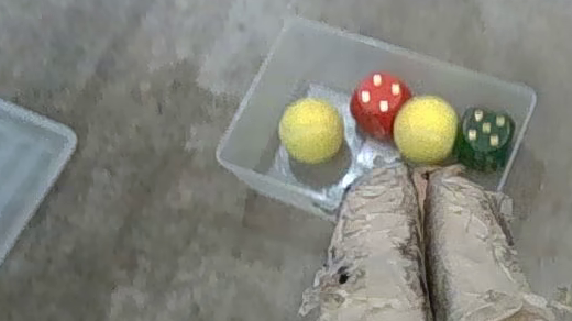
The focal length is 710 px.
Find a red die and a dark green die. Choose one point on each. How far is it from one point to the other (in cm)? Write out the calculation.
Red die: at (382, 93), depth ~ 70.4 cm
Dark green die: at (484, 129), depth ~ 67.9 cm
Difference in the image plane ~ 10.5 cm
Depth difference = 70.4 - 67.9 = 2.5 cm
Total distance = sqrt(difference in the image plane**2 + depth difference**2) = sqrt(10.5**2 + 2.5**2) = 10.8 cm
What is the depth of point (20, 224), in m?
0.75
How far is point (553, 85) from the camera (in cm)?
75.0
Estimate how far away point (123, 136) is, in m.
0.78
